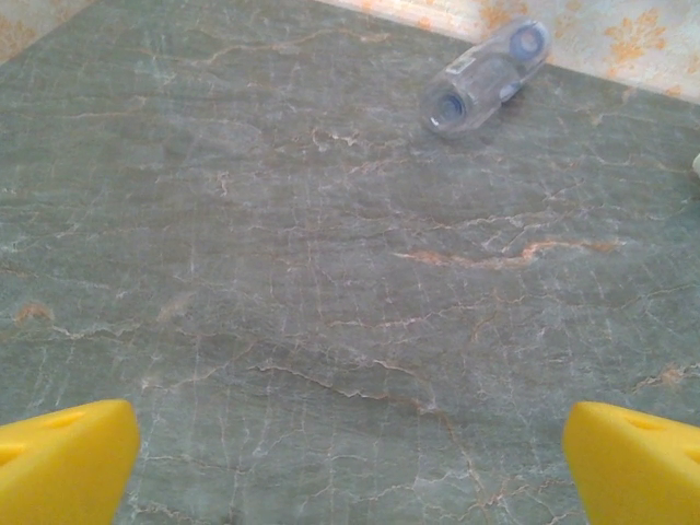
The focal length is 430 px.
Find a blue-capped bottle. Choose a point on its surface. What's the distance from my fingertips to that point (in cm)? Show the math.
Where the fingertips would meet: at (350, 422), depth ≈ 9.4 cm
Blue-capped bottle: at (486, 76), depth ≈ 34.3 cm
Forward = object depth - fingertip depth = 34.3 - 9.4 = 24.9 cm
Right of the fingertips ≈ 11.2 cm
Down from the fingertips ≈ -18.5 cm
Straight-line distance = √(forward² + right² + down²) = √(24.9² + 11.2² + (-18.5)²) = 33.0 cm
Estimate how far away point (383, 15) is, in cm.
47.9
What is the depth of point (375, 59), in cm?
42.6
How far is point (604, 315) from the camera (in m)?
0.282
